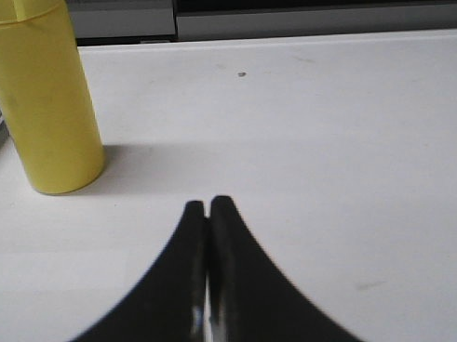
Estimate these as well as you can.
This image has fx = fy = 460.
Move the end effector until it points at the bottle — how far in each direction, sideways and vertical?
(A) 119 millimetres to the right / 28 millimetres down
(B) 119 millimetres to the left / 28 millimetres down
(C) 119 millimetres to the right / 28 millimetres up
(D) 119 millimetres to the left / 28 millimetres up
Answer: D
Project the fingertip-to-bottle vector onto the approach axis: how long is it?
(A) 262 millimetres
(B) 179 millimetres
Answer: B
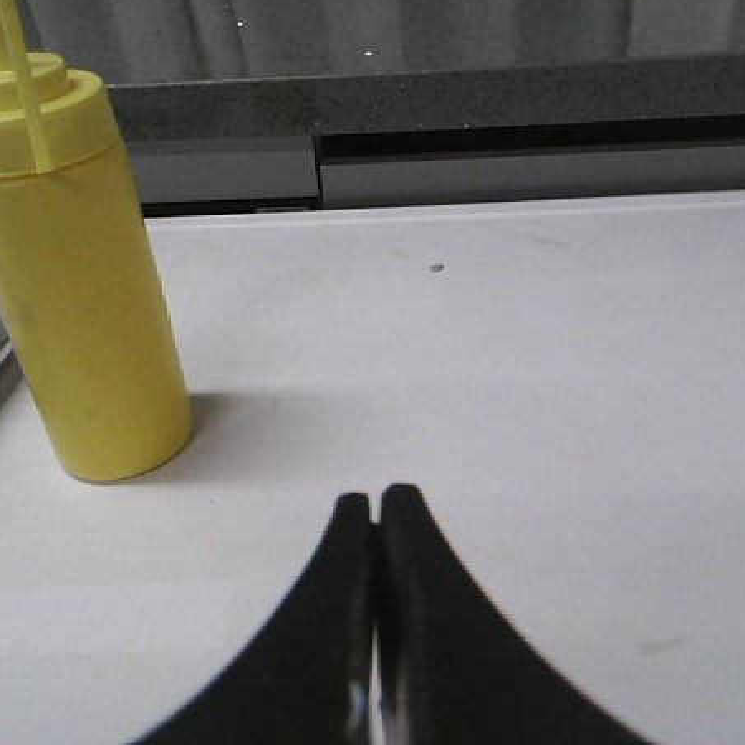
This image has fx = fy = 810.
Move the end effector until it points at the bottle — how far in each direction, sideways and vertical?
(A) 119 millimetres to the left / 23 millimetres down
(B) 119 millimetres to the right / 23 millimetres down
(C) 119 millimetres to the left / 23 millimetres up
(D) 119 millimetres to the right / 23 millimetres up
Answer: C
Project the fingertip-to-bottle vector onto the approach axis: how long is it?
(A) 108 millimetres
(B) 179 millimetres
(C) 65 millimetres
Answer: B
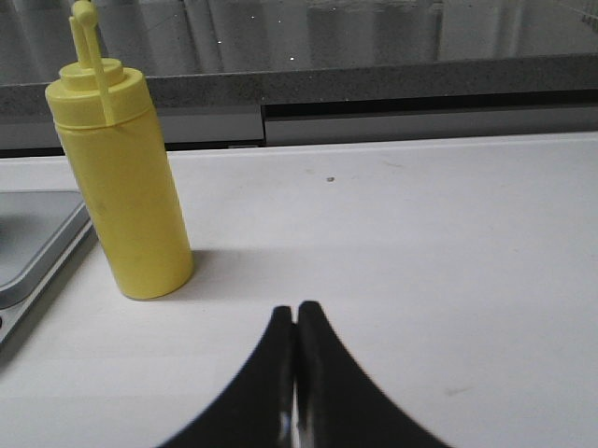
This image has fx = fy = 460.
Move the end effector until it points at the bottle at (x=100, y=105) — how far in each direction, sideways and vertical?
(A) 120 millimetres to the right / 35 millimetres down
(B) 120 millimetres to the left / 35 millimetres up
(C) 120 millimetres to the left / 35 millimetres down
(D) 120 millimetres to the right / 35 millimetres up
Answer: B
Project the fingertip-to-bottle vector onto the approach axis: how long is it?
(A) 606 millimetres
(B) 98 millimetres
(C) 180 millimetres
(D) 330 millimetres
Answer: C
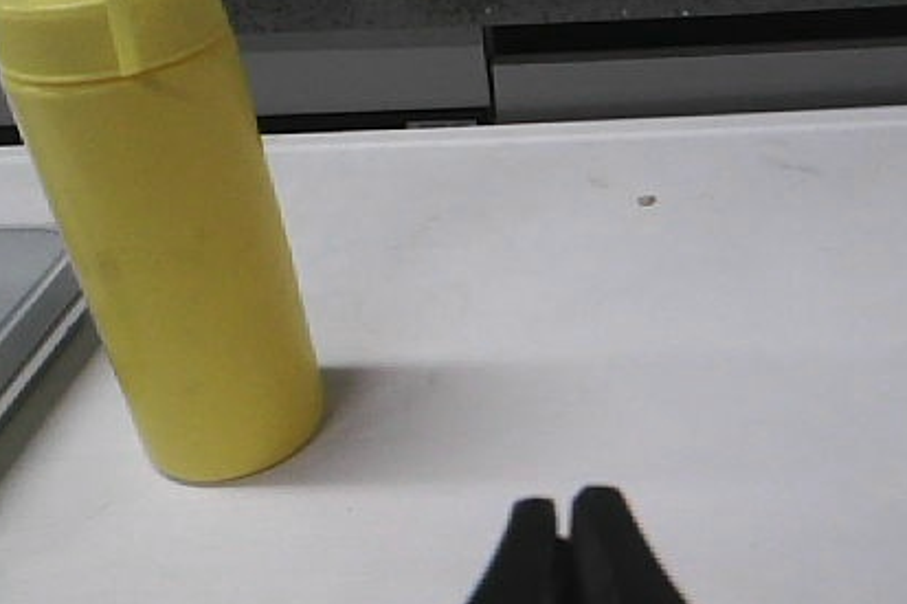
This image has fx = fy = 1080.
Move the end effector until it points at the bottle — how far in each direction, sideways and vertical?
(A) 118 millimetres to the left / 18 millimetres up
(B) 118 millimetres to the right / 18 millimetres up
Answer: A
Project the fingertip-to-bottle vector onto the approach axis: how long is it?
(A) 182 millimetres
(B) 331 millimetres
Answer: A
